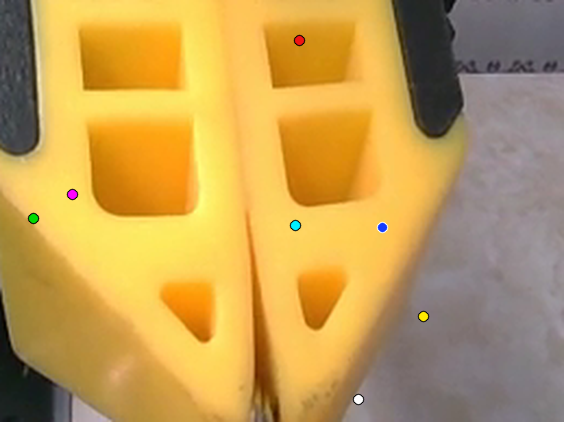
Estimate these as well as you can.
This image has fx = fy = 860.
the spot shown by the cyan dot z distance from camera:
8.4 centimeters
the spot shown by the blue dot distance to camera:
8.6 centimeters
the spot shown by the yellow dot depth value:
53.0 centimeters
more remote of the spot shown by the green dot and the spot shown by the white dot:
The spot shown by the white dot
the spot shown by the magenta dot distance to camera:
8.1 centimeters
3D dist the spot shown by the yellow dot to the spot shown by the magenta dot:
46.6 centimeters
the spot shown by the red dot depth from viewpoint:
9.3 centimeters
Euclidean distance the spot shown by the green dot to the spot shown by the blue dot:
3.4 centimeters
